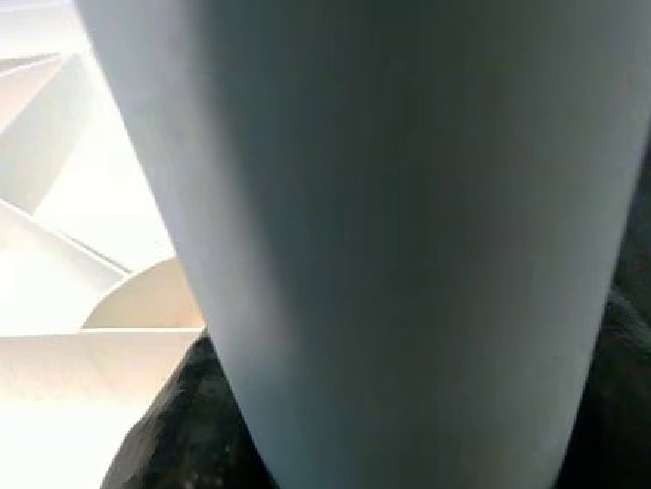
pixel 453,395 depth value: 51 millimeters
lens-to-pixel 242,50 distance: 43 millimeters
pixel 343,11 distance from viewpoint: 40 millimeters
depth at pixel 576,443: 64 millimeters
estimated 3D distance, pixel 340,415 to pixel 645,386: 32 millimeters
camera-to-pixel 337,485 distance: 58 millimeters
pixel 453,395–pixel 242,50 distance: 33 millimeters
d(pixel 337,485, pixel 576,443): 26 millimeters
